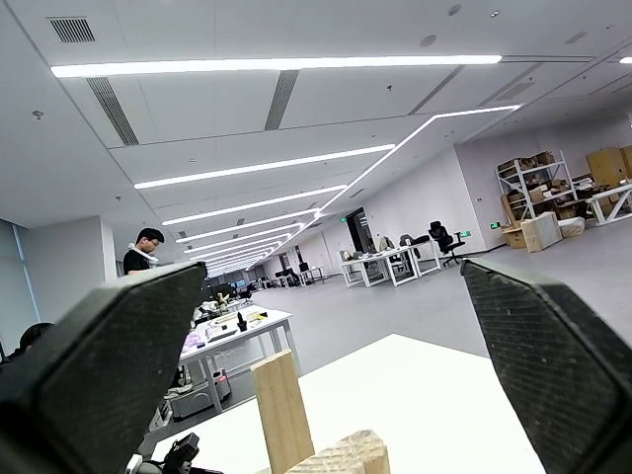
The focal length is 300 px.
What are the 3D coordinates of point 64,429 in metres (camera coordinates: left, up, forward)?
(0.042, -0.028, 0.047)

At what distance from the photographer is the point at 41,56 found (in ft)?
5.60

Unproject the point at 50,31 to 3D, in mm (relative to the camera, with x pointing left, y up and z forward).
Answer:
(1520, 1200, 1591)

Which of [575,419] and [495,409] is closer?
[575,419]

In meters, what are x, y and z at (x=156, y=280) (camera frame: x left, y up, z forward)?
(0.040, -0.007, 0.070)

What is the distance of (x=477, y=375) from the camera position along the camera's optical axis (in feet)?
1.86

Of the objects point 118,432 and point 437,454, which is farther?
point 437,454

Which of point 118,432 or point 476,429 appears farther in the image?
point 476,429

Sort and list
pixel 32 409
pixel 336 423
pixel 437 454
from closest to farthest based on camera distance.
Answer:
1. pixel 32 409
2. pixel 437 454
3. pixel 336 423

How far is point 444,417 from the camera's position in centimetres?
48.1

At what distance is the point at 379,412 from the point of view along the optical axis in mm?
553

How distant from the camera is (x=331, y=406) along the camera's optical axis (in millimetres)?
632

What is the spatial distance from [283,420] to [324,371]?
1.971ft

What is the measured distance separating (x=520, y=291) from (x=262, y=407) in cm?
25.2

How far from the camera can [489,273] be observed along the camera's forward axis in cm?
8.0

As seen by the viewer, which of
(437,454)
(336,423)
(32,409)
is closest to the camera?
(32,409)

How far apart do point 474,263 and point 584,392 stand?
4.1 centimetres

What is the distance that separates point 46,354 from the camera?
4.8cm

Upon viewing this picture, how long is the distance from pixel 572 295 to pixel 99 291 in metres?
0.10

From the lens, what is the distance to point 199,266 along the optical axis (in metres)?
0.09

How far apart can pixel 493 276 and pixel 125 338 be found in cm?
8.6

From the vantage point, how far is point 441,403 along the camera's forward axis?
1.705ft

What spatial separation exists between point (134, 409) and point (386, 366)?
0.74 meters
